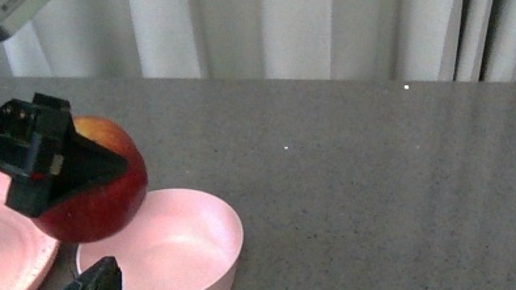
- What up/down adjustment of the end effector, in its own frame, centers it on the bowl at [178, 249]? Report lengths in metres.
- For the arm to point straight at the bowl at [178, 249], its up/down shift in the tool frame is 0.219 m down.
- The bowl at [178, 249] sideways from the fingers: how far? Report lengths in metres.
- Maybe 0.105 m to the left.
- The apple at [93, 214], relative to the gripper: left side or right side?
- Pretty sure it's left.
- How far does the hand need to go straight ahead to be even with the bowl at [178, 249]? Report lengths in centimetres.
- 26.3 cm in the pointing direction.
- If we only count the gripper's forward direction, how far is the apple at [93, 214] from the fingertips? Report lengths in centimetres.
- Estimated 20.3 cm.
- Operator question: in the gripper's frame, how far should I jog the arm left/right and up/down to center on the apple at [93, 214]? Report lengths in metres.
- The gripper should go 0.142 m to the left and 0.138 m down.
